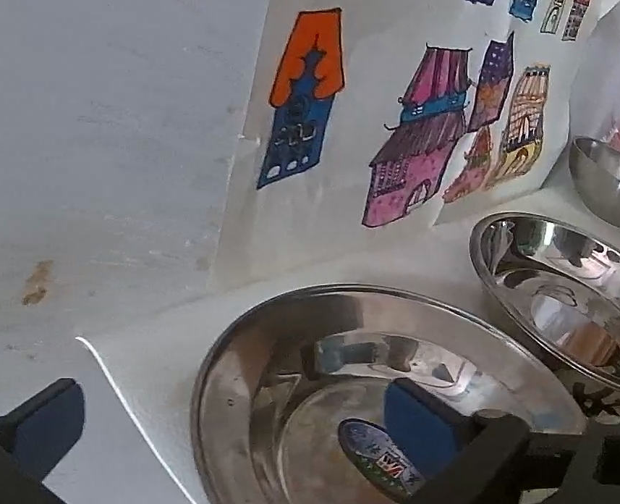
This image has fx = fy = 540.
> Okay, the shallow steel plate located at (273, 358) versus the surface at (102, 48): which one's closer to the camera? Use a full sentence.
Looking at the shallow steel plate located at (273, 358) and the surface at (102, 48), the camera sits closer to the surface at (102, 48).
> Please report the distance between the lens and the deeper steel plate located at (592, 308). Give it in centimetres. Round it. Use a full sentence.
From the viewpoint of this photo, the deeper steel plate located at (592, 308) is 31 centimetres away.
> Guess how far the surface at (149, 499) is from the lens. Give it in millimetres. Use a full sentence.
From where the picture was taken, the surface at (149, 499) is about 162 millimetres away.
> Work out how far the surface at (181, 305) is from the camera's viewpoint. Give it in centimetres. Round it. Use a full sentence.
Measured from the camera, the surface at (181, 305) is 23 centimetres away.
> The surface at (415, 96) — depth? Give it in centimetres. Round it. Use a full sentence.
Seen from the camera, the surface at (415, 96) lies at a depth of 28 centimetres.
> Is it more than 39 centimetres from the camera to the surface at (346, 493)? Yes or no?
no
